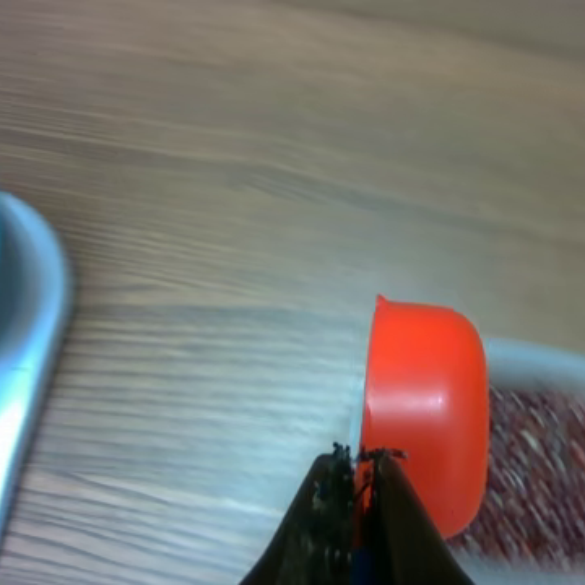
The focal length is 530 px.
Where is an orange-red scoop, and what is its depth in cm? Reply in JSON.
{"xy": [424, 420], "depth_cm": 12.3}
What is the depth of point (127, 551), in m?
0.290
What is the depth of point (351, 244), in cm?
35.6
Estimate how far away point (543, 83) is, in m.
0.411
